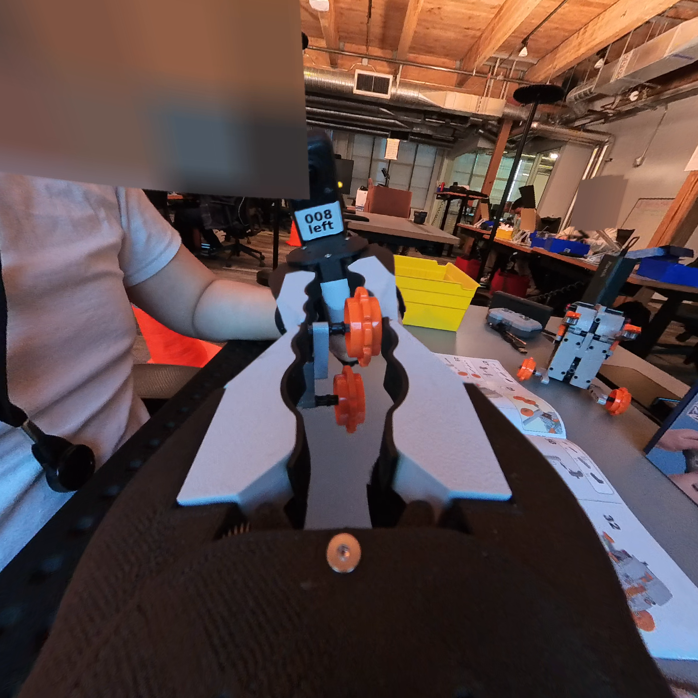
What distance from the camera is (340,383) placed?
15.6cm

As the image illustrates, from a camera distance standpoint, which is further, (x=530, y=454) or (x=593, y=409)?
(x=593, y=409)

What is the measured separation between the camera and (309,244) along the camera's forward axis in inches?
10.55

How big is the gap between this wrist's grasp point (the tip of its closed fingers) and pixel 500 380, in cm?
37.1

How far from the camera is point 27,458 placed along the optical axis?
0.195 metres

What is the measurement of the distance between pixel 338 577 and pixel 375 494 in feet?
0.700

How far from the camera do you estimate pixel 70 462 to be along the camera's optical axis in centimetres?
20.5

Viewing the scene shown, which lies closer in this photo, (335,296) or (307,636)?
(307,636)

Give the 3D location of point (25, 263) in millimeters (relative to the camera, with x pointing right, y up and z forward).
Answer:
(-229, 61, 208)

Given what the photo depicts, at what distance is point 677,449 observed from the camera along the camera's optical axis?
0.982ft

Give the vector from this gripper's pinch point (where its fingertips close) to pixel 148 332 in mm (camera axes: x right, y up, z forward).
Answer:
(-840, 58, 1076)

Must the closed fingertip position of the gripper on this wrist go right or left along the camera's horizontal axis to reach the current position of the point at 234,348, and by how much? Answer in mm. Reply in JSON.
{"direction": "left", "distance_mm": 148}

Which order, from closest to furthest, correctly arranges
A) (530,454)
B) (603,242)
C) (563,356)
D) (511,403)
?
(530,454) < (511,403) < (563,356) < (603,242)

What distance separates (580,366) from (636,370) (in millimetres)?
219

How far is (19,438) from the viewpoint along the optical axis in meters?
0.193

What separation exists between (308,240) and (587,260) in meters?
2.664

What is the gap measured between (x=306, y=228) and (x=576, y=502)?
261 mm

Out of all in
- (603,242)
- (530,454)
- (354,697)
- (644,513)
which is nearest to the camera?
(354,697)

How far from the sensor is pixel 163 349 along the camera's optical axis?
1.299 meters

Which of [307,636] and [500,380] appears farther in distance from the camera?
[500,380]

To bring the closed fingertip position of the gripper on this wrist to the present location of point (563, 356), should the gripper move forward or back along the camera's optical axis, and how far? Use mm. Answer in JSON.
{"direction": "forward", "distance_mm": 288}

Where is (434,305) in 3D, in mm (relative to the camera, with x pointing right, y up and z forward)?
(164, 85, 565)

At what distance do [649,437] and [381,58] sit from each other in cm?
676.5

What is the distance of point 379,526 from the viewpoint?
218 mm

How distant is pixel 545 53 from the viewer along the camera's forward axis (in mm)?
4820

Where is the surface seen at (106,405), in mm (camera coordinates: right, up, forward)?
(-217, -50, 262)
